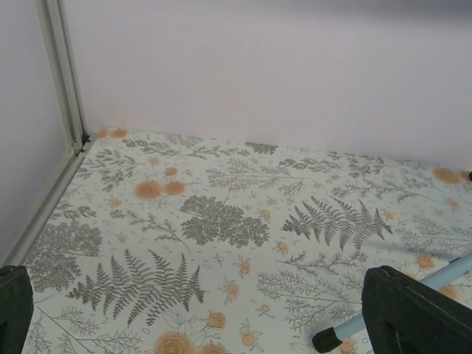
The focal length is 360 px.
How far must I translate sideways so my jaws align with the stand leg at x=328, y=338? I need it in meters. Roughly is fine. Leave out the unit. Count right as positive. 0.13
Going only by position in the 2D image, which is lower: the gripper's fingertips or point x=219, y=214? the gripper's fingertips
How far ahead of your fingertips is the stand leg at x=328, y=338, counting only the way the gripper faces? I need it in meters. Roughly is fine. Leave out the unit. 0.17
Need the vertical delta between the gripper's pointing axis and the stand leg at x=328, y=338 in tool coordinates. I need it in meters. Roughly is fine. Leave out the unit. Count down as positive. 0.24
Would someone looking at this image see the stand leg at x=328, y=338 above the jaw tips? no
